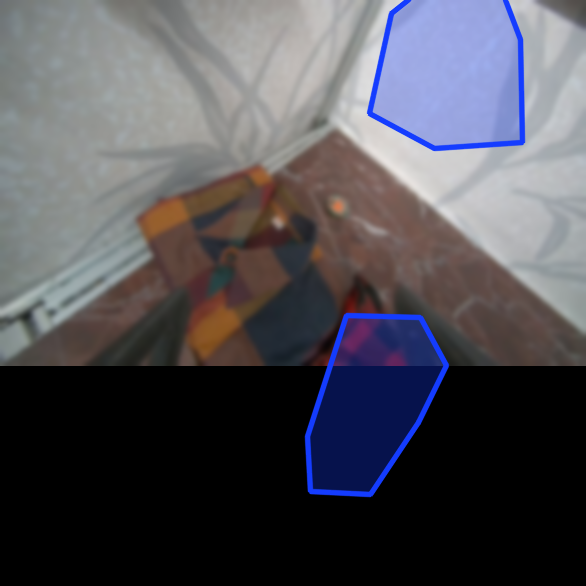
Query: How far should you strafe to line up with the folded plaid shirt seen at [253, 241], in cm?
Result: Left: 5.3 centimetres
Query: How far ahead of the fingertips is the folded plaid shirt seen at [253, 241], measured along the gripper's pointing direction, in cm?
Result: 17.1 centimetres
